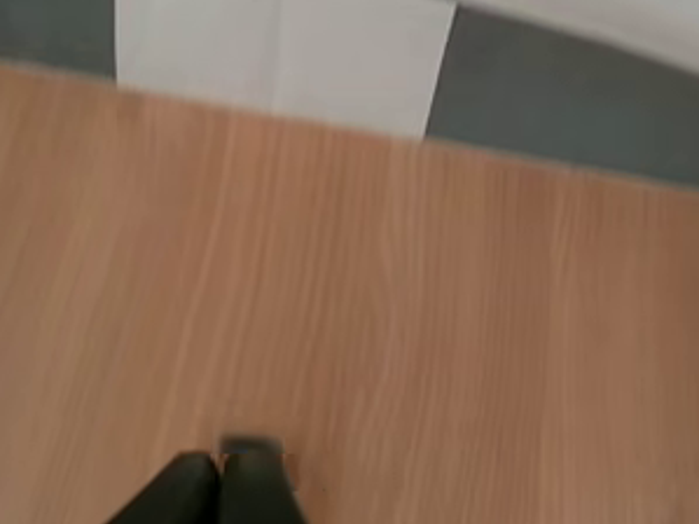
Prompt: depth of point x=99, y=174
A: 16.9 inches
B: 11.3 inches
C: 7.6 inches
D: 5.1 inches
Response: A

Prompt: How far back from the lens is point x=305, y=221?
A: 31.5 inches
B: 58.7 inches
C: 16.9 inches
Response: C

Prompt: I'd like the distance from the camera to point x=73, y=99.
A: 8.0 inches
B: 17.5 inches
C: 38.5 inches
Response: B

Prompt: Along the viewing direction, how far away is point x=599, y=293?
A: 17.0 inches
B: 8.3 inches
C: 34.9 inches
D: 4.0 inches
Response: A

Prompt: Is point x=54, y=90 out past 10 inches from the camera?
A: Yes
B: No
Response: A

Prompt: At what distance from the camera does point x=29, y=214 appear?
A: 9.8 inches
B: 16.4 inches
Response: B

